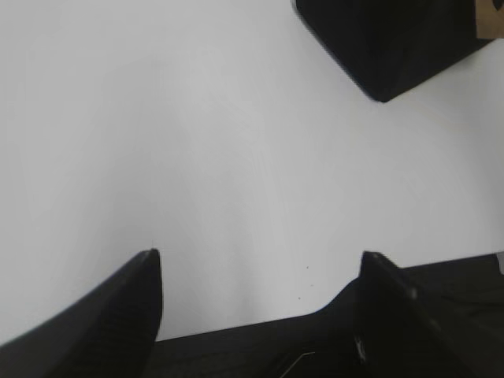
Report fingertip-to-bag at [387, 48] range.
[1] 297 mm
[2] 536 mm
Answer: 1
